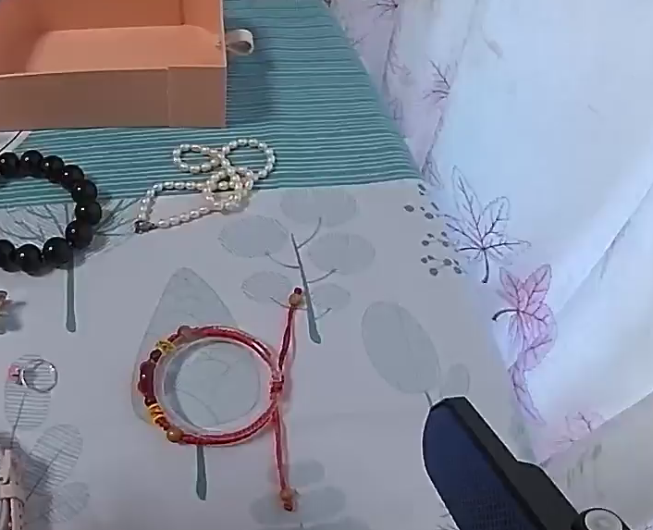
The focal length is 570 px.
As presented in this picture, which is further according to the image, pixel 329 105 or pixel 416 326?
pixel 329 105

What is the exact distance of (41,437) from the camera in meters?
0.226

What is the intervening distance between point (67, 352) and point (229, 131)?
7.08 inches

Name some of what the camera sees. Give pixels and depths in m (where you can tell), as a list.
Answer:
- red cord bracelet (218, 379)
- white curtain (625, 74): 0.323 m
- black bead bracelet (25, 208)
- empty pink box (98, 65)
- pink watch (9, 509): 0.197 m

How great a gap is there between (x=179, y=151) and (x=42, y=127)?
0.098 meters

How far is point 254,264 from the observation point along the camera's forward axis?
30.2 centimetres

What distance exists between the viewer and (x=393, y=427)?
26.3 centimetres

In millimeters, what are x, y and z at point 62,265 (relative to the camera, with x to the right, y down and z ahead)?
(-140, 1, 280)

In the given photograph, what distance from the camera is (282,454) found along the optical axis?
246mm

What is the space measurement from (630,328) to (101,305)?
30.0 cm

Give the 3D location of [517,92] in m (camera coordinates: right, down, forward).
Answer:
(0.153, -0.128, 0.410)

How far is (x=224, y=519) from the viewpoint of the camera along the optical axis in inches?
8.81

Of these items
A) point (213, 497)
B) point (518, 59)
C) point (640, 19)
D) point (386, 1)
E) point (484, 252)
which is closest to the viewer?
point (213, 497)

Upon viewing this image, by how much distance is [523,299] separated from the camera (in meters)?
0.512

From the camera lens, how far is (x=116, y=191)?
31.5cm

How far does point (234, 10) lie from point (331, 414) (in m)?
0.353

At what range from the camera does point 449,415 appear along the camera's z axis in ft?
0.344

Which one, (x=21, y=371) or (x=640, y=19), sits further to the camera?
(x=640, y=19)
